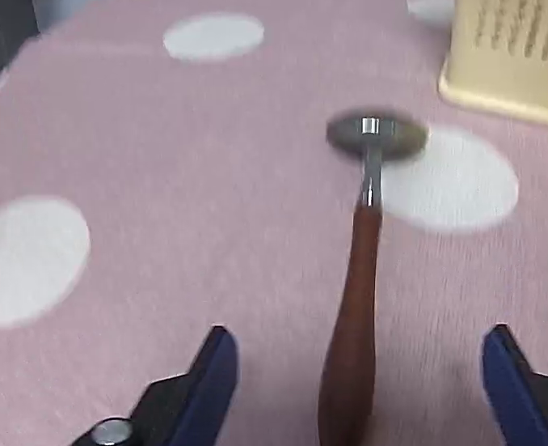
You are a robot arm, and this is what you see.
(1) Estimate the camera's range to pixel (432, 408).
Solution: Pixel (432, 408) sits about 0.139 meters away.
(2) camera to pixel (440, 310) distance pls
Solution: 0.163 meters.
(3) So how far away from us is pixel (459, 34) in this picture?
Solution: Depth: 0.227 meters.
